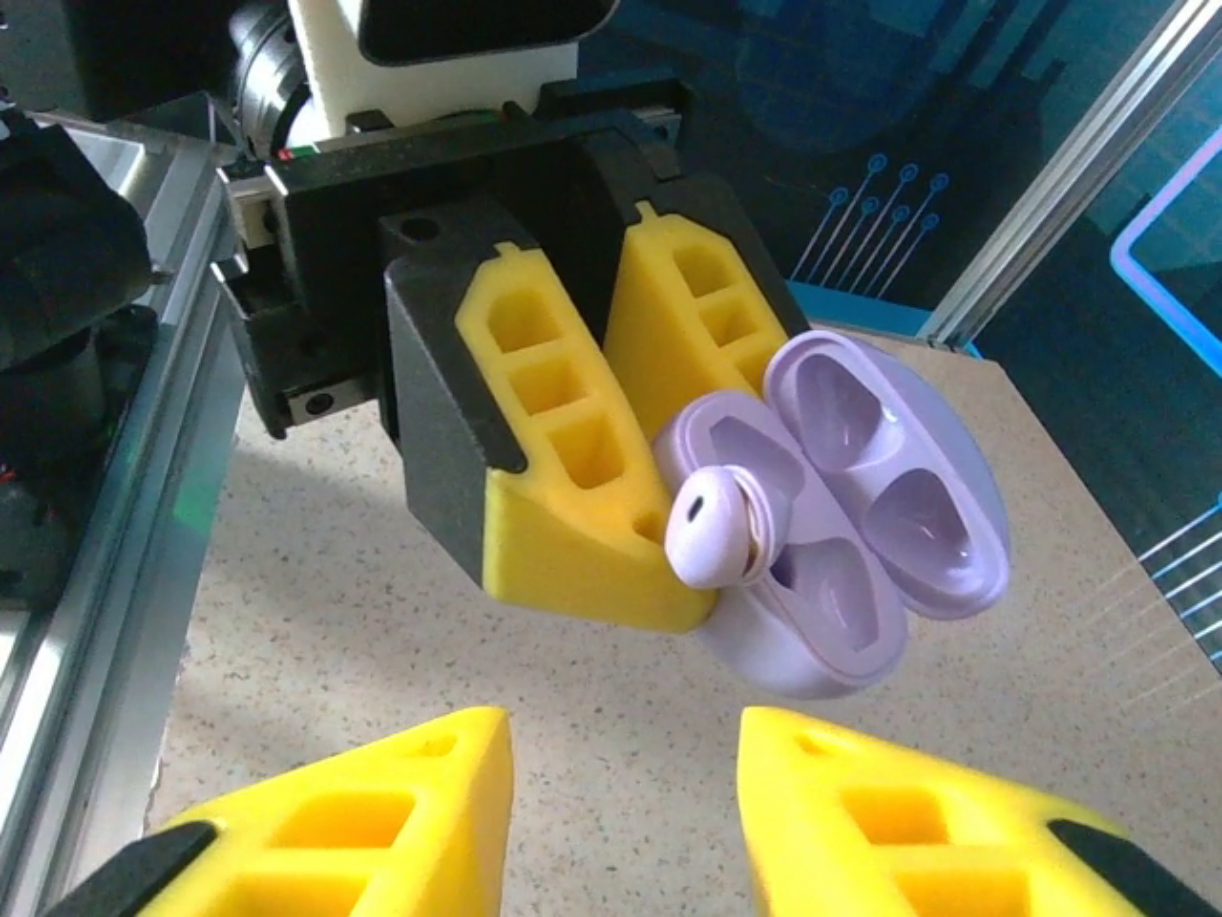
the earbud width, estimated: 0.6 inches
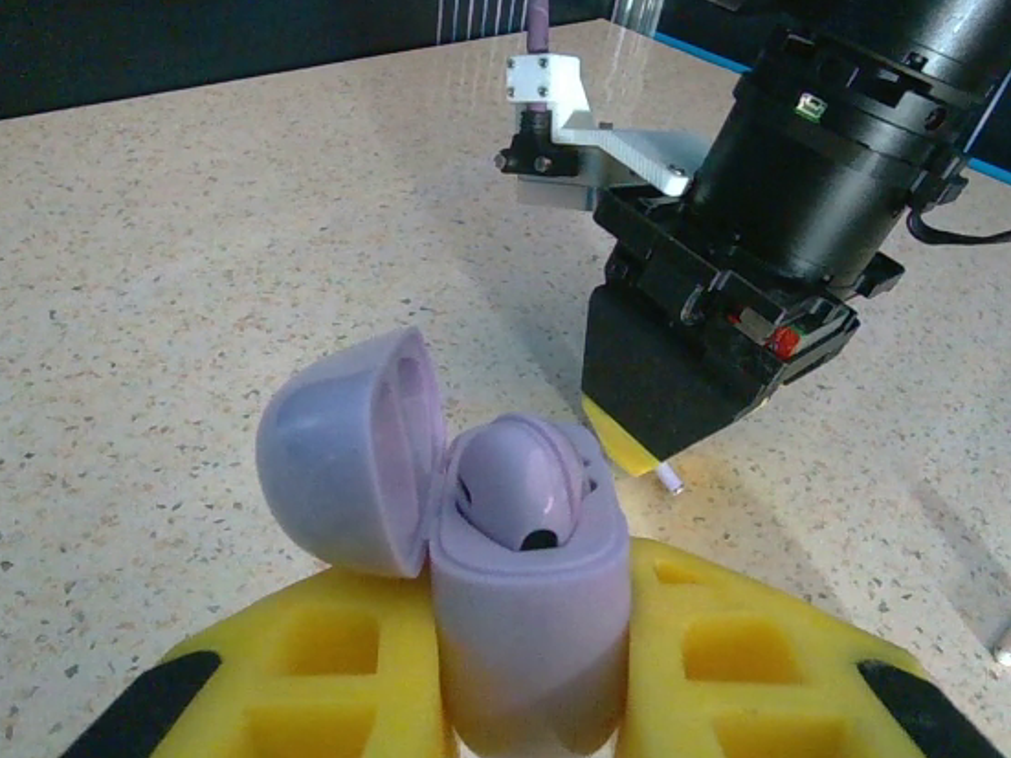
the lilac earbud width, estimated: 0.5 inches
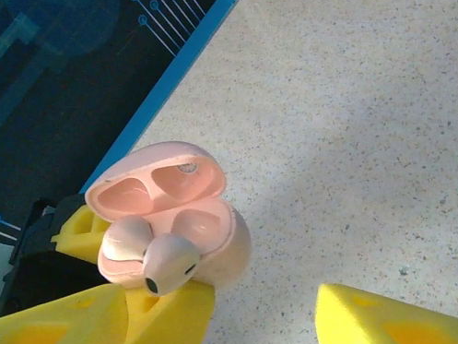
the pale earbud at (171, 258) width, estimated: 0.6 inches
